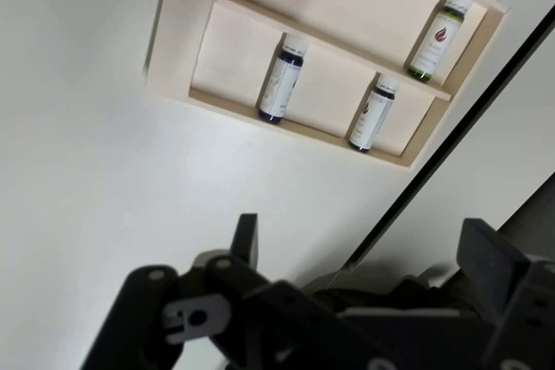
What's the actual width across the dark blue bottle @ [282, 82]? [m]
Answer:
About 0.024 m across.
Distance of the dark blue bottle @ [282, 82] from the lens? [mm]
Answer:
Its depth is about 341 mm.
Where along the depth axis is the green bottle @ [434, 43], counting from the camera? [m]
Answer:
Close to 0.347 m.
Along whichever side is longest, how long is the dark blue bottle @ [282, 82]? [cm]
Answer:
Approximately 7.8 cm.
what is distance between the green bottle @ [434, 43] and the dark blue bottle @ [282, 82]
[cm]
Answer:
Around 14.5 cm.
